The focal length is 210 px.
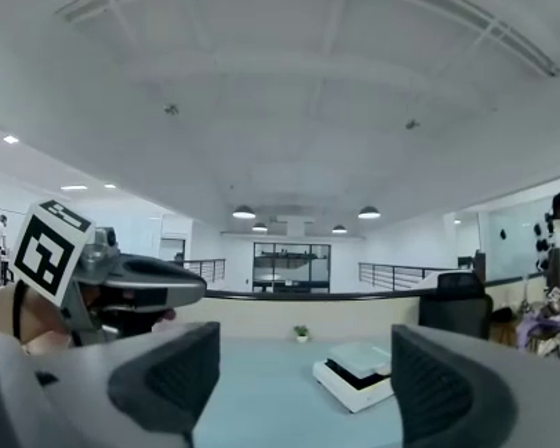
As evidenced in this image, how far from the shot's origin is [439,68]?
1875 millimetres

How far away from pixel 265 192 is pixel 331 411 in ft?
19.958

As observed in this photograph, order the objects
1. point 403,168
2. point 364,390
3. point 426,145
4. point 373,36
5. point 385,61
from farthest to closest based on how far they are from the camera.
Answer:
point 403,168 → point 426,145 → point 385,61 → point 373,36 → point 364,390

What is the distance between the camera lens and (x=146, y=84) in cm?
245.7

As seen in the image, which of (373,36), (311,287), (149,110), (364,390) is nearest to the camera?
(364,390)

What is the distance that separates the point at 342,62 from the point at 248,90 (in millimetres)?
1368

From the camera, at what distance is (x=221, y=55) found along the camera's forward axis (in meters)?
2.154

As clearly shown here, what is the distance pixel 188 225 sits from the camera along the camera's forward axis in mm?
6039

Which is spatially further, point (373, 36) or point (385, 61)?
point (385, 61)

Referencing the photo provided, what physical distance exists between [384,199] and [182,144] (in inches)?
222.69

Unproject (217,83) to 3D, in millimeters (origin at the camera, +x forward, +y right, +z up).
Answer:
(2579, -924, 1972)

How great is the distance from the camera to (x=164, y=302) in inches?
7.87

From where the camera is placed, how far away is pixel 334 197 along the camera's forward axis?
256.66 inches

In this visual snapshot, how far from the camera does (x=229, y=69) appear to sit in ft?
7.749

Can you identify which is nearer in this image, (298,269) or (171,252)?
(171,252)

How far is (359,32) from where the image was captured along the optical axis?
5.633 ft

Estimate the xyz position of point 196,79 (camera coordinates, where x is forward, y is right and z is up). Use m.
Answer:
(2.484, -1.204, 1.997)

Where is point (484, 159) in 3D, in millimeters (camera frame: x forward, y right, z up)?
(2384, 3316, 1063)

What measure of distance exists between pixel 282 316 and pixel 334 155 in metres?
3.894

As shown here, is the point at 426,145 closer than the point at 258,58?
No

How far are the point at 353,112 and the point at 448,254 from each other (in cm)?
382.5

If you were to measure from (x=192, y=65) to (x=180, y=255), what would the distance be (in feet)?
16.950

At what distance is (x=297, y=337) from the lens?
3.763 feet
